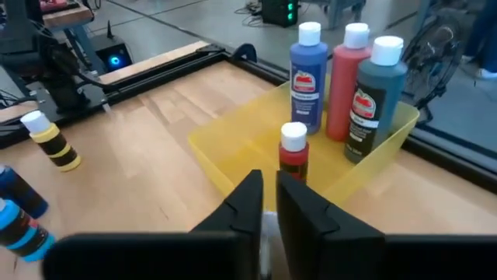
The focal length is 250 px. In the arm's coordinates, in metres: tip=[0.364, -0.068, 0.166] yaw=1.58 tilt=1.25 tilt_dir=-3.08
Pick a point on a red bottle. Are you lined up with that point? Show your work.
Red bottle: at (293, 145)
Spot straight below the gripper: below the picture
Gap right in the picture ~ 0.025 m
Gap up in the picture ~ 0.130 m
Picture right, in the arm's axes = (cos(yaw), sin(yaw)) = (cos(1.58), sin(1.58)) = (-0.009, 1.000)
Picture up, in the arm's axes = (-sin(yaw), cos(yaw)) = (-1.000, -0.009)
Move = gap right * picture right + gap up * picture up = 0.025 * (-0.009, 1.000) + 0.130 * (-1.000, -0.009) = (-0.130, 0.024) m
Target = tip + move = (0.364, -0.068) + (-0.130, 0.024) = (0.234, -0.044) m
Length of the move = sqrt((-0.130)**2 + 0.024**2) = 0.132 m
Lined up (within 0.02 m)? 0.132 >= 0.02, so no
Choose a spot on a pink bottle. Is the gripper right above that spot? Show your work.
Pink bottle: at (352, 51)
Spot straight below the gripper: below the picture
Gap right in the picture ~ 0.112 m
Gap up in the picture ~ 0.230 m
Picture right, in the arm's axes = (cos(yaw), sin(yaw)) = (cos(1.58), sin(1.58)) = (-0.009, 1.000)
Picture up, in the arm's axes = (-sin(yaw), cos(yaw)) = (-1.000, -0.009)
Move = gap right * picture right + gap up * picture up = 0.112 * (-0.009, 1.000) + 0.230 * (-1.000, -0.009) = (-0.231, 0.110) m
Target = tip + move = (0.364, -0.068) + (-0.231, 0.110) = (0.133, 0.042) m
Length of the move = sqrt((-0.231)**2 + 0.110**2) = 0.256 m
Lined up (within 0.02 m)? 0.256 >= 0.02, so no
